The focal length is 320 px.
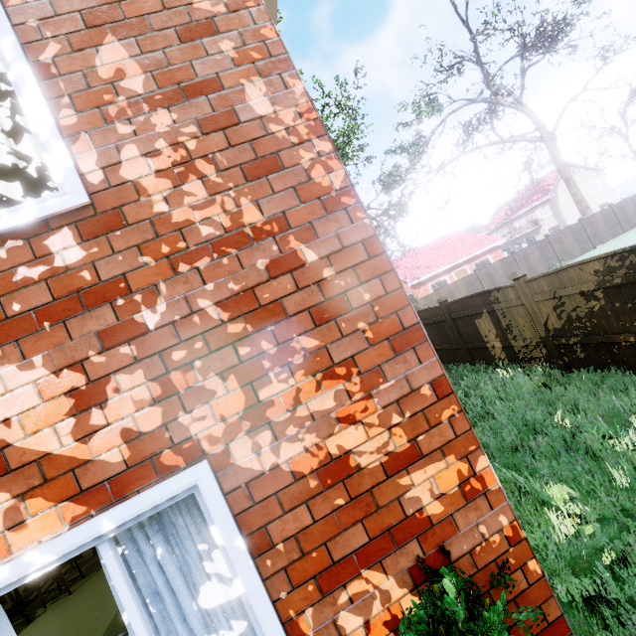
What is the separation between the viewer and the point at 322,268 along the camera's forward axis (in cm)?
200

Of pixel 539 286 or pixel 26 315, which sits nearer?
pixel 26 315

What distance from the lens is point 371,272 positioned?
80.4 inches

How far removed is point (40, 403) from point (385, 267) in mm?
2088

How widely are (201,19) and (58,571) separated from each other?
8.90 metres

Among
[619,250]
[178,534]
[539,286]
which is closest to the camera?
[178,534]

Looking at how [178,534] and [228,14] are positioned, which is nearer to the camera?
[178,534]

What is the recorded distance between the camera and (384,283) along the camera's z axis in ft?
6.72

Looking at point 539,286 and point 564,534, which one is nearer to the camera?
point 564,534

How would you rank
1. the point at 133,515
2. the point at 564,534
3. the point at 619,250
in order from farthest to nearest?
the point at 619,250 > the point at 564,534 > the point at 133,515

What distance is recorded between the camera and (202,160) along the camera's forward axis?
1.96 metres

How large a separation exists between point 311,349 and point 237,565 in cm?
123

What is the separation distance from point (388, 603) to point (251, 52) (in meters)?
3.50

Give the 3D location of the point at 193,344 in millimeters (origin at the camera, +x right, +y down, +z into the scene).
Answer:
(-717, 151, 1828)

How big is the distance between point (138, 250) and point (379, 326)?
1.50 meters

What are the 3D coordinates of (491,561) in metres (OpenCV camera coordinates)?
(1.06, 1.49, 1.94)

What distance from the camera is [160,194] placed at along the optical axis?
190 centimetres

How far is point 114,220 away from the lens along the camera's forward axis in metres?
1.84

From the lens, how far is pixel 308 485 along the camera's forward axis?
6.01 ft

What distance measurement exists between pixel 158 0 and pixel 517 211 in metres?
56.9

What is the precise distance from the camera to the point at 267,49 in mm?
2117

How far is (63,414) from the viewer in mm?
1687

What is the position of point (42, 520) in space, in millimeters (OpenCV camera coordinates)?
(-1403, 1029, 1618)
